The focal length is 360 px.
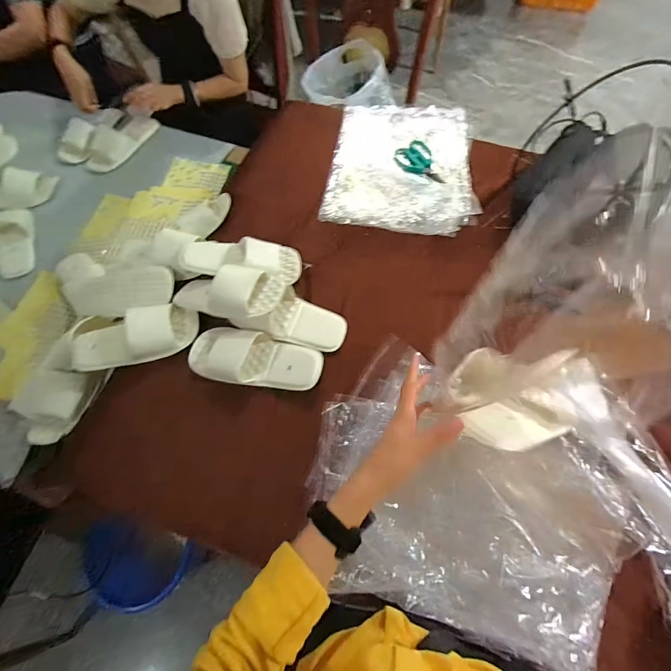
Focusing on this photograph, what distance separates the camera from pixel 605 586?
1.545ft

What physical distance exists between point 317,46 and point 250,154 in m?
0.839

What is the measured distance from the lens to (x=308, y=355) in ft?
2.067

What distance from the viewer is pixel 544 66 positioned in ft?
6.638

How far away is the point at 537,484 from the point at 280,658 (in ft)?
1.385

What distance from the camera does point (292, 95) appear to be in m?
1.386

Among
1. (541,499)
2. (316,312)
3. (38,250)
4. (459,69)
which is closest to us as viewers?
(541,499)

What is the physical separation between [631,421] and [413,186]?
0.605m

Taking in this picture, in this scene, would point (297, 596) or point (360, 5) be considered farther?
point (360, 5)

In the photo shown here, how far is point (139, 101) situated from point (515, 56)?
207.9 centimetres

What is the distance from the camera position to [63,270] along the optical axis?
2.605 feet

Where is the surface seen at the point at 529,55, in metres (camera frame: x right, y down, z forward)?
(1.086, -1.569, 2.018)

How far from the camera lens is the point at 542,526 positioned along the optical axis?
52.9cm

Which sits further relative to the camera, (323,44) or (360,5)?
(323,44)

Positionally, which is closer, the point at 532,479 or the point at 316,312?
the point at 532,479

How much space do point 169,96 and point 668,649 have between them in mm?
1513

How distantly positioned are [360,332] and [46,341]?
752mm

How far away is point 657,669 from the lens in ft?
1.524

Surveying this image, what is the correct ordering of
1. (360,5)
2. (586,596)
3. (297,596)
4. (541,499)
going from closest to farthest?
(297,596), (586,596), (541,499), (360,5)

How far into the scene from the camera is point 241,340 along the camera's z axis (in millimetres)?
628

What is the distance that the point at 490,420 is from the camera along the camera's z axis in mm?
457

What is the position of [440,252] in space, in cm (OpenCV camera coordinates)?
(21.5, -17.0, 73.8)

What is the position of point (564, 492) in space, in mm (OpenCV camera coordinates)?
(335, 230, 526)
